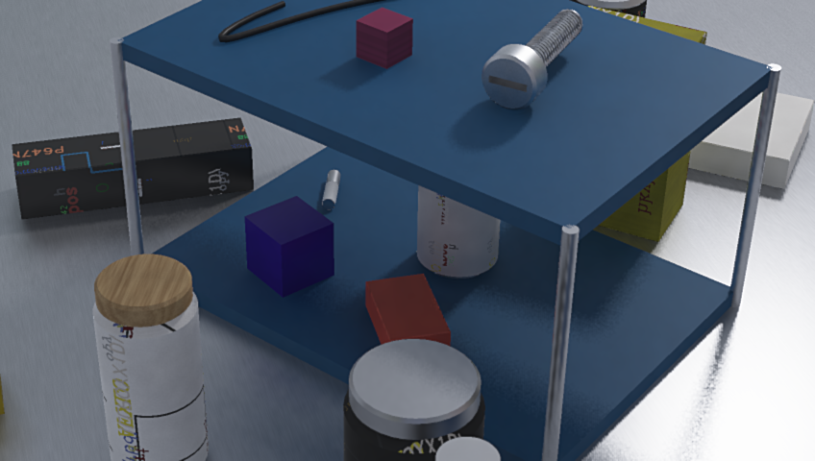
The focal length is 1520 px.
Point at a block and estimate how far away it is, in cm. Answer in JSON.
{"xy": [406, 310], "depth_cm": 104.9}
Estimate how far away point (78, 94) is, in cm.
136.9
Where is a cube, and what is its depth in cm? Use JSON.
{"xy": [289, 246], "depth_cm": 107.7}
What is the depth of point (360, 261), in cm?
113.6
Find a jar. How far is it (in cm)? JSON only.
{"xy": [410, 401], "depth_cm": 81.3}
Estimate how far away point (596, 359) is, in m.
1.043
